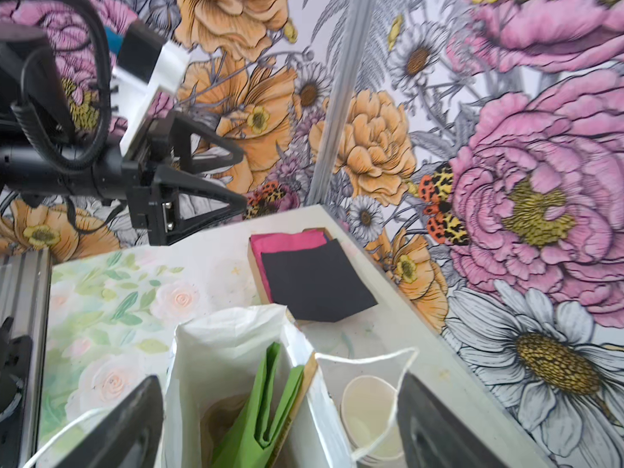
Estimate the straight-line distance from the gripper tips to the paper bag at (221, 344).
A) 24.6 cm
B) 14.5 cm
A
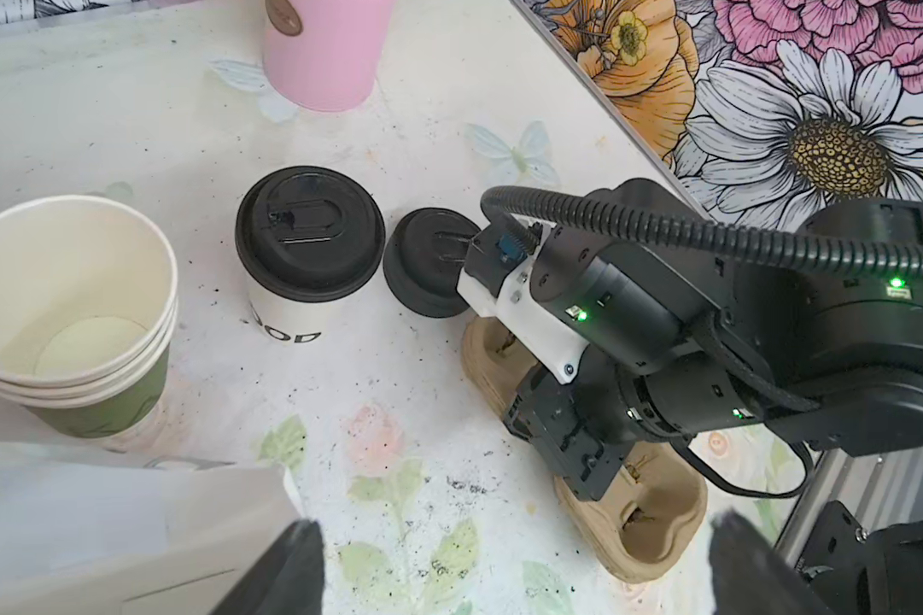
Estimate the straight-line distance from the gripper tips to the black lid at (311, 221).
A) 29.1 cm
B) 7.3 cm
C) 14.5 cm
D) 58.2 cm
A
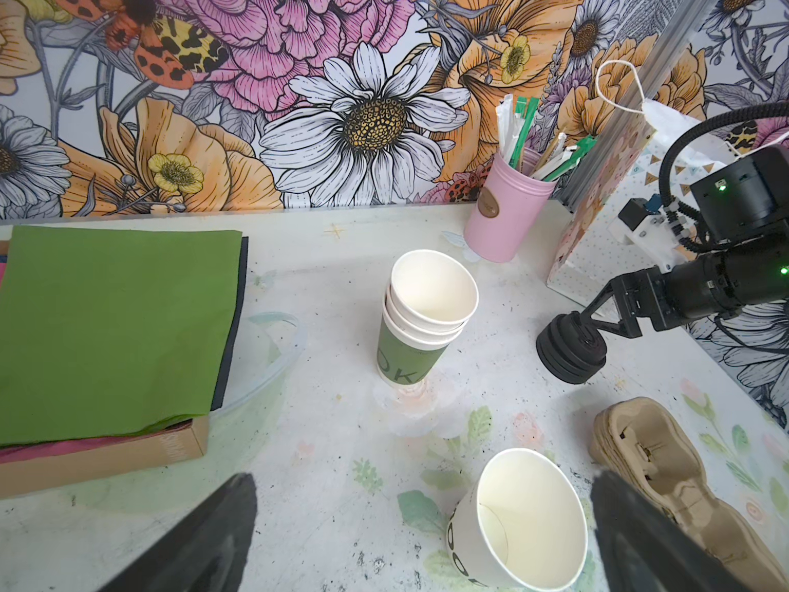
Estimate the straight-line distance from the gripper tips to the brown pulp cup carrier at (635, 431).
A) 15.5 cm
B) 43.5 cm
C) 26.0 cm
B
